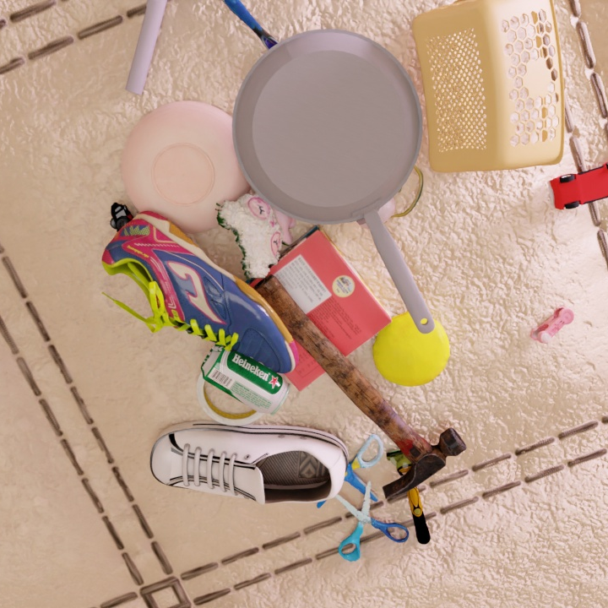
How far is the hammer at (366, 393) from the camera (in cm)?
91.4
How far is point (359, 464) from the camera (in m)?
0.988
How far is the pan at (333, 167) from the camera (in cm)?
82.6
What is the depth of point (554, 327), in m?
0.927
